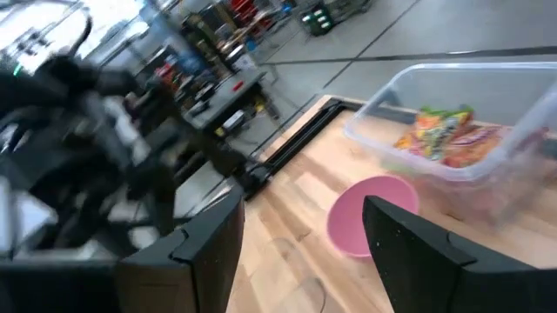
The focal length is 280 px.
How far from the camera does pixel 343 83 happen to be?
3172 mm

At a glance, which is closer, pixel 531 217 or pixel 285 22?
pixel 531 217

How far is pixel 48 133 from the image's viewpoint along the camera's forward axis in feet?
0.737

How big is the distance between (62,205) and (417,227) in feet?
0.977

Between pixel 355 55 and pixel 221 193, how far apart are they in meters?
3.119

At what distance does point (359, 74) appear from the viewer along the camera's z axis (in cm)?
310.9

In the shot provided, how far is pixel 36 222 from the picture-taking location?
9.89 inches

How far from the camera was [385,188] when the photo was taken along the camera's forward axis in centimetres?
47.7

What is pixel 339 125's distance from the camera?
0.818 meters

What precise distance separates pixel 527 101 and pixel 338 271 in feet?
1.208

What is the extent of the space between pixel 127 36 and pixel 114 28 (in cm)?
18.7

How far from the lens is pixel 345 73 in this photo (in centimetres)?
334.5

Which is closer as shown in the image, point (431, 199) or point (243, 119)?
point (431, 199)

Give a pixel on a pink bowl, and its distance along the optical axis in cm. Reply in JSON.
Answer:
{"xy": [348, 218], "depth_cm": 48.9}

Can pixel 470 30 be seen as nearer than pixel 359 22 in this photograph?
Yes

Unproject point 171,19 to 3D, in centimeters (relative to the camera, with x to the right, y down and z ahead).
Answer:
(-36.0, -46.4, 94.0)

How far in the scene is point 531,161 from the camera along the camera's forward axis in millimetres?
340

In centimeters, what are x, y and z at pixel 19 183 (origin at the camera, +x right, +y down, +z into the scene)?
(-21.2, 2.1, 22.9)
